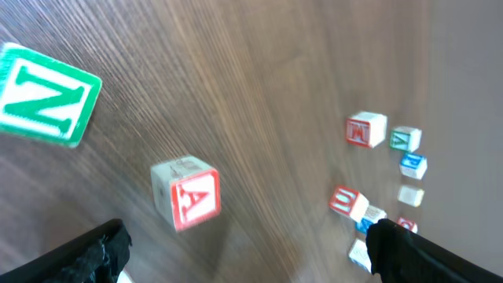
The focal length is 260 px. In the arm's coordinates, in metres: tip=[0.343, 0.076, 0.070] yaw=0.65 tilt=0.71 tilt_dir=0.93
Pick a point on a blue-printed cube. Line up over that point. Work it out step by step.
Blue-printed cube: at (413, 164)
Going straight down, the gripper lands at: (183, 182)
Gap right in the image ≈ 0.415 m
Gap up in the image ≈ -0.090 m, ignoring height (the point only appears above the landing spot because of the viewpoint)
Image right, in the arm's axes = (cos(yaw), sin(yaw)) = (cos(0.65), sin(0.65)) = (0.796, 0.605)
Image up, in the arm's axes = (-sin(yaw), cos(yaw)) = (-0.605, 0.796)
Move = gap right * image right + gap up * image up = 0.415 * (0.796, 0.605) + (-0.090) * (-0.605, 0.796) = (0.385, 0.179) m
Goal = tip + move = (0.343, 0.076) + (0.385, 0.179) = (0.728, 0.255) m
Length of the move = sqrt(0.385^2 + 0.179^2) = 0.425 m
Lined up already (within 0.02 m)? 0.425 >= 0.02, so no
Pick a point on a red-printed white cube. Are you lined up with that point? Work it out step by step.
Red-printed white cube: at (348, 203)
Going straight down, the gripper lands at: (183, 182)
Gap right in the image ≈ 0.203 m
Gap up in the image ≈ -0.088 m
Image right, in the arm's axes = (cos(yaw), sin(yaw)) = (cos(0.65), sin(0.65)) = (0.796, 0.605)
Image up, in the arm's axes = (-sin(yaw), cos(yaw)) = (-0.605, 0.796)
Move = gap right * image right + gap up * image up = 0.203 * (0.796, 0.605) + (-0.088) * (-0.605, 0.796) = (0.215, 0.053) m
Goal = tip + move = (0.343, 0.076) + (0.215, 0.053) = (0.558, 0.129) m
Length of the move = sqrt(0.215^2 + 0.053^2) = 0.221 m
Lined up (within 0.02 m)? 0.221 >= 0.02, so no
